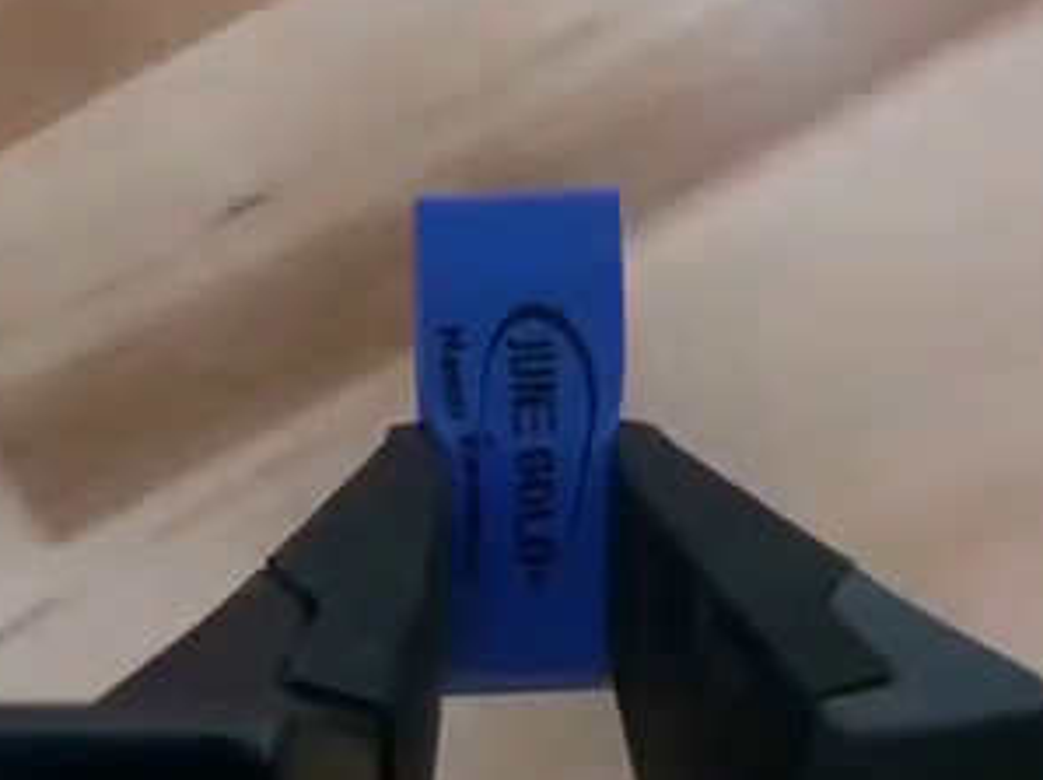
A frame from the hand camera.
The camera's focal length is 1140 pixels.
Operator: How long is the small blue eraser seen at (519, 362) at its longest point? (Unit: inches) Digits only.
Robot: 1.6
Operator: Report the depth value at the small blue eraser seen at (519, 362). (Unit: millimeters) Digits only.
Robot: 97
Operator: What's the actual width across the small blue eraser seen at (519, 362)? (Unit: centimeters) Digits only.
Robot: 1.5
